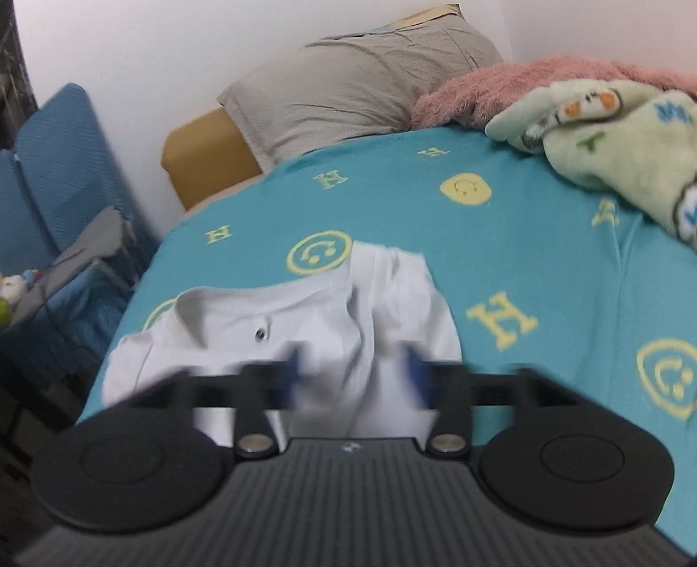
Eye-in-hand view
In this picture, how far from the camera is the collar at pixel (x=258, y=306)? Measure in meters. Just the number.
Answer: 0.286
Depth to the turquoise bed at pixel (x=547, y=269), please. Measure in meters. Just the number.
Answer: 0.245
Q: distance between pixel (x=235, y=76) and pixel (x=237, y=16)? Measure in meters. Just the number.
Answer: 0.179
distance camera pixel (x=281, y=204)
Measure in meters. Just the number.
Answer: 0.487
Tell me how far into the scene pixel (x=476, y=242) sits, measured from the camera. Measure in meters. Just the number.
Answer: 0.298
Estimate depth: pixel (x=235, y=76). Measure in meters. Just the number.
Answer: 0.711
How much is the distance from the turquoise bed at pixel (x=547, y=269) to pixel (x=476, y=242)? Measure in meters. Just the number.
Answer: 0.076
distance from camera to pixel (x=261, y=309)? Measure in meters. Just the number.
Answer: 0.285
